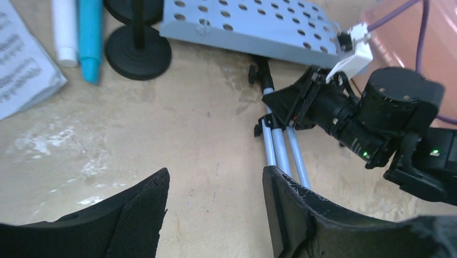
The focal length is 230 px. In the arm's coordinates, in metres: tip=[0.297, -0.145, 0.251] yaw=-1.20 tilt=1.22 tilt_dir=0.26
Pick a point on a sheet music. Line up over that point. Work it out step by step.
Sheet music: pixel (32, 78)
Spot straight below the gripper: (180, 200)
Error right in the image ≈ -0.223 m
Error up in the image ≈ 0.160 m
Image right, in the arm's axes = (cos(yaw), sin(yaw)) = (cos(-1.20), sin(-1.20)) = (0.362, -0.932)
Image up, in the arm's axes = (-sin(yaw), cos(yaw)) = (0.932, 0.362)
Move = error right * image right + error up * image up = -0.223 * (0.362, -0.932) + 0.160 * (0.932, 0.362) = (0.068, 0.266) m
Target = tip + move = (0.297, -0.145) + (0.068, 0.266) = (0.365, 0.121) m
Distance to move = sqrt(0.068^2 + 0.266^2) = 0.275 m
Lined up before moving (within 0.02 m)? 0.275 >= 0.02, so no
